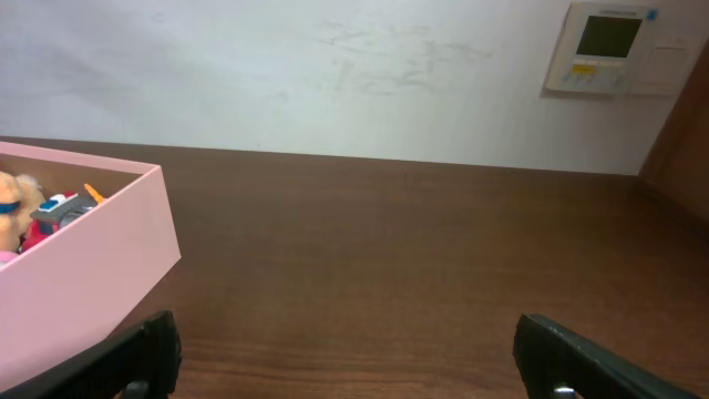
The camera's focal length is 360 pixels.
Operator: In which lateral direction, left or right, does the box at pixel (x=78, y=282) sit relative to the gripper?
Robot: Left
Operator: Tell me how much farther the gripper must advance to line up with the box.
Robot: 12.5 cm
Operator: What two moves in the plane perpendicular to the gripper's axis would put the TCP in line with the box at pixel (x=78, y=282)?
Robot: Left 18.8 cm, down 8.2 cm
